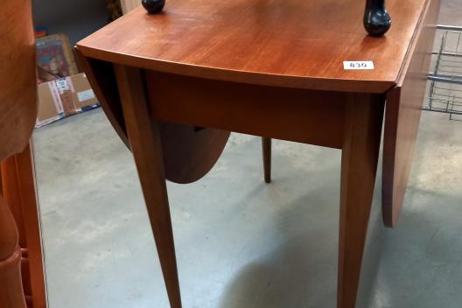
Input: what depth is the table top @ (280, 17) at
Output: ~130.2 cm.
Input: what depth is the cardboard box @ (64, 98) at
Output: ~245.8 cm.
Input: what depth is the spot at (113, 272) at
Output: ~179.5 cm.
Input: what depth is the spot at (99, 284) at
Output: ~176.1 cm.
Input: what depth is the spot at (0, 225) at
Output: ~80.7 cm.
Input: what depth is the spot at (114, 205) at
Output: ~202.7 cm.
